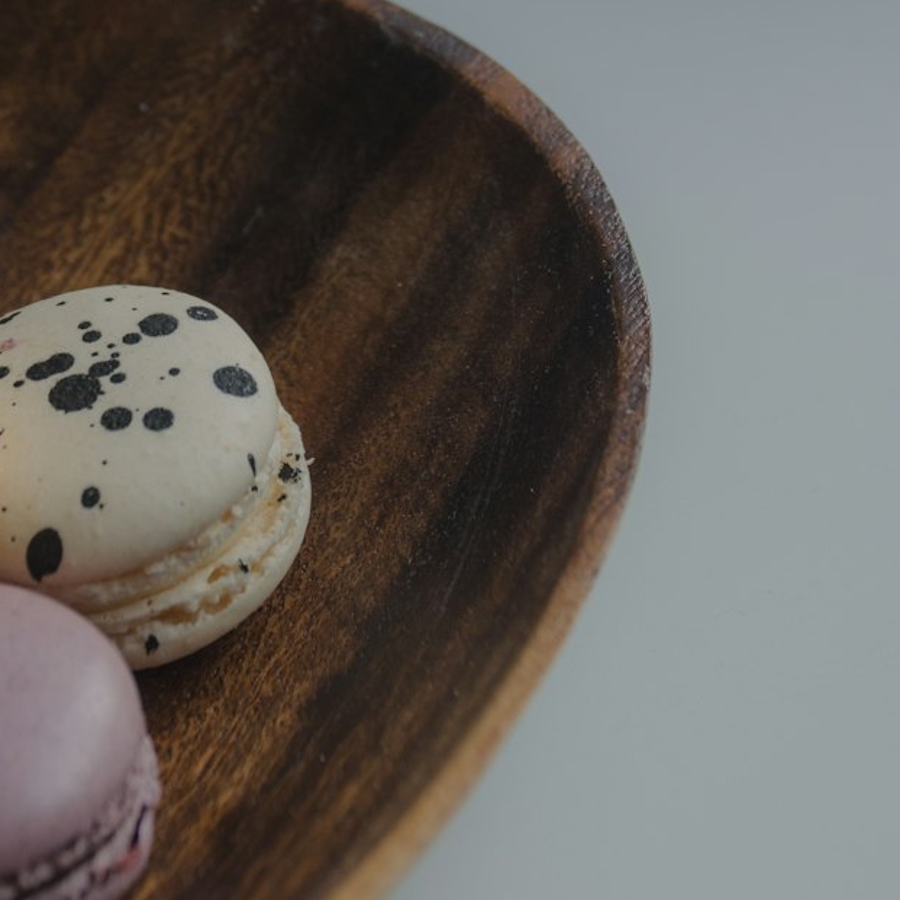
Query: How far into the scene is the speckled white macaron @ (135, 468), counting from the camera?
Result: roughly 377 mm
